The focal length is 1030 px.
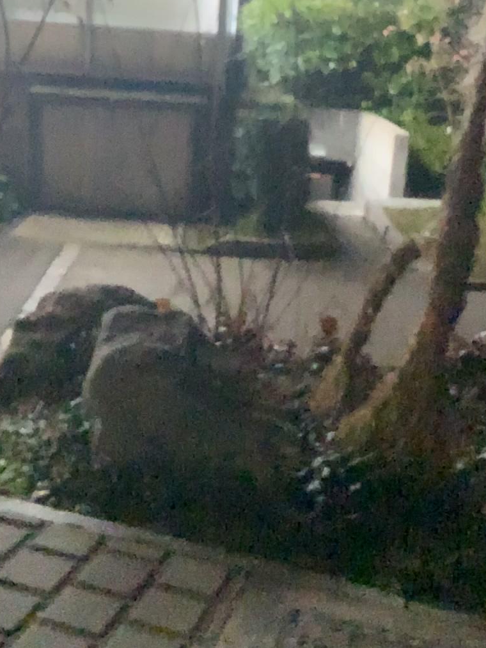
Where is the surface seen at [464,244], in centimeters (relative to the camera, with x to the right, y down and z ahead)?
(71, -25, 327)

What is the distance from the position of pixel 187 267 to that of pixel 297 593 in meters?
1.83

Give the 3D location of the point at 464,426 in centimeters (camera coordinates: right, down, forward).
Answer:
(85, 39, 400)

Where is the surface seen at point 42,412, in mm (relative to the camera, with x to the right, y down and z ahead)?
(-743, 323, 3880)

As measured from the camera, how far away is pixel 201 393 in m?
3.44

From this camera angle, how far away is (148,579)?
2891mm

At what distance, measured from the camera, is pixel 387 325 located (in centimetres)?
403

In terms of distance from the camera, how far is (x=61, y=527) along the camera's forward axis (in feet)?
10.2

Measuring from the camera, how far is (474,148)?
3.15 m

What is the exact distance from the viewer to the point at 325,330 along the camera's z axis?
13.6ft

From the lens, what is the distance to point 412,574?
3.07 meters

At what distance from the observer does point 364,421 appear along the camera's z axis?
3.46 metres

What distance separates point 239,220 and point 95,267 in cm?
68

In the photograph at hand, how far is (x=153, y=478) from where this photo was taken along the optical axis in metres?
3.36
